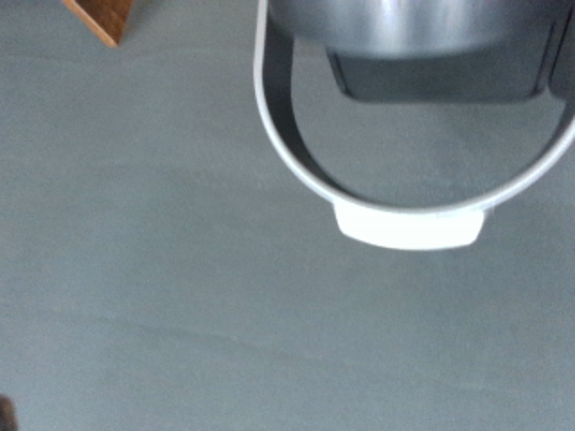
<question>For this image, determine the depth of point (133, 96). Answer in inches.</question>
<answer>21.5</answer>
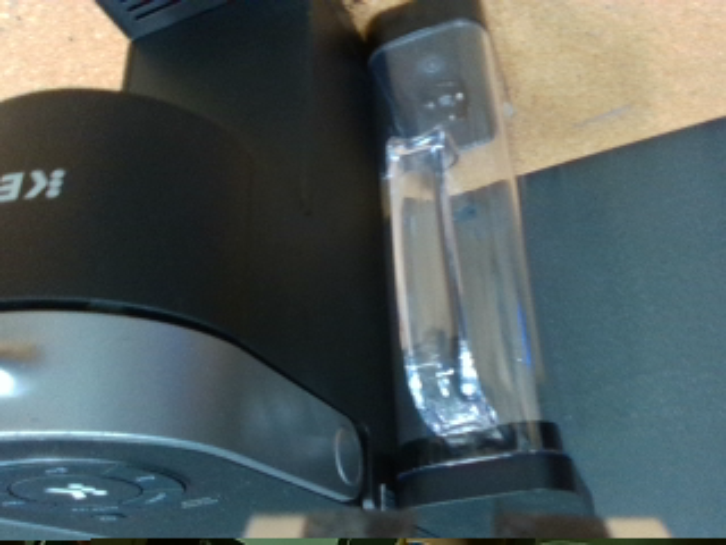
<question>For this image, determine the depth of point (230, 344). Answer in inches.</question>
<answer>8.3</answer>
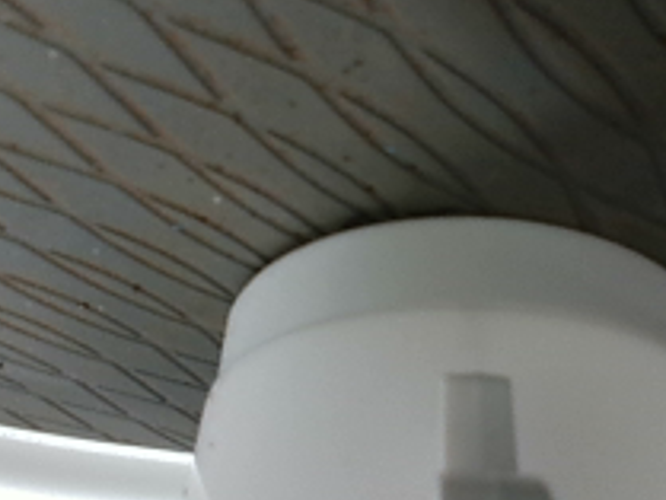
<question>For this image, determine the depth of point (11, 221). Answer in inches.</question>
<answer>4.6</answer>
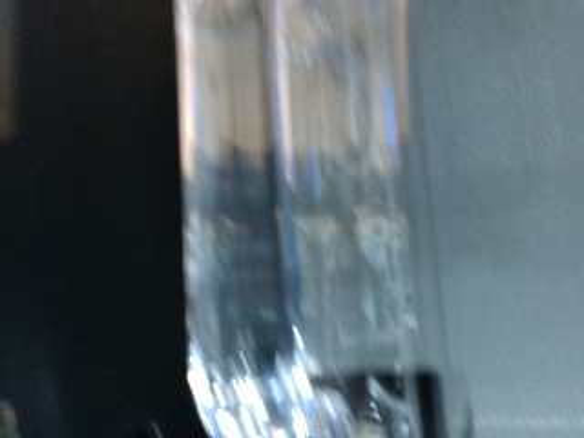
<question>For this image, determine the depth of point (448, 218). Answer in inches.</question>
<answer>14.5</answer>
